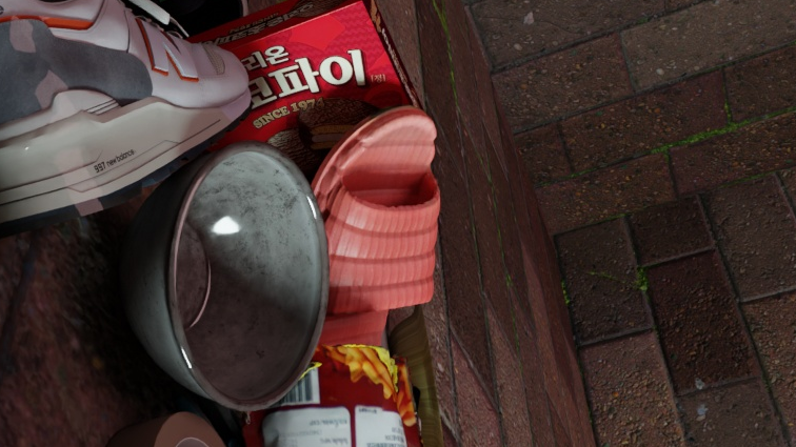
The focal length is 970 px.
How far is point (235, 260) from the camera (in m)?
0.502
